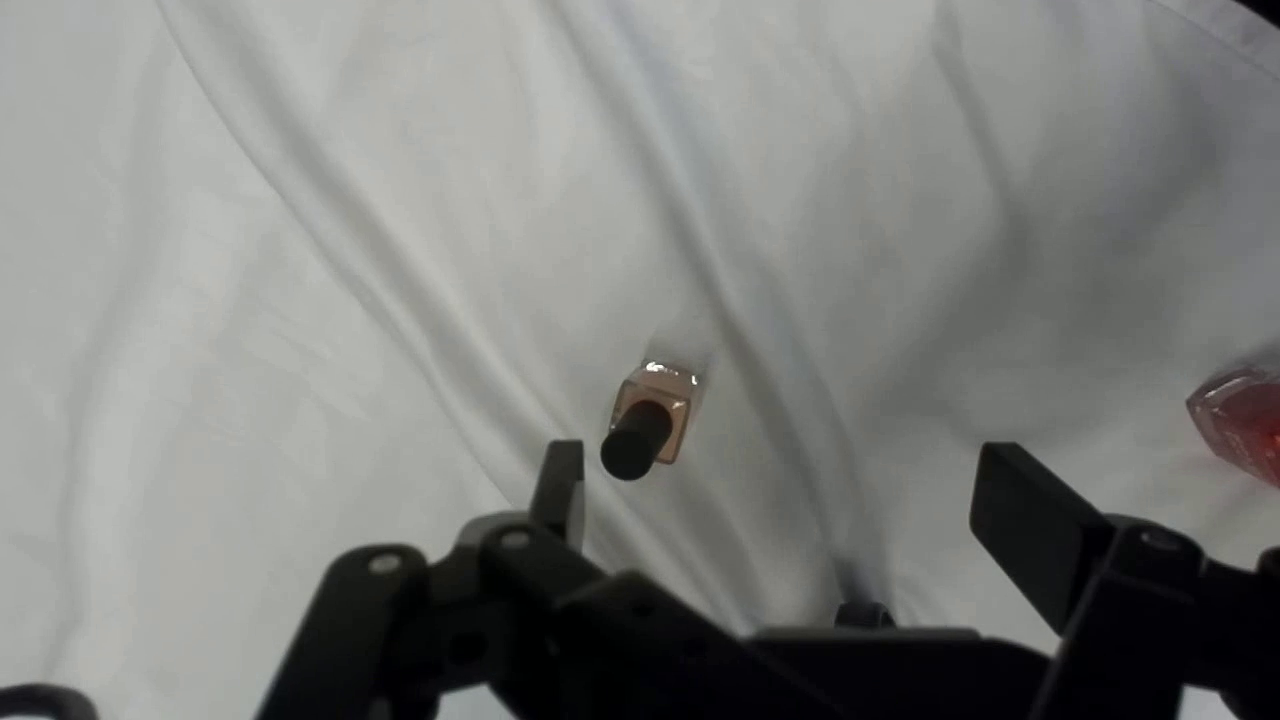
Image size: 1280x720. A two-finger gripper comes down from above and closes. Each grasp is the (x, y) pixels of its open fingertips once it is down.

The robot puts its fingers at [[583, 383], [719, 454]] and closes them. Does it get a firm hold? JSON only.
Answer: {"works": true}

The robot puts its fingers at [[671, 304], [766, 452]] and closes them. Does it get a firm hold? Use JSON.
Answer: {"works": false, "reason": "misses"}

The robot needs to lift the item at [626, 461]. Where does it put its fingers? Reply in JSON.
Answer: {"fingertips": [[602, 394], [691, 458]]}

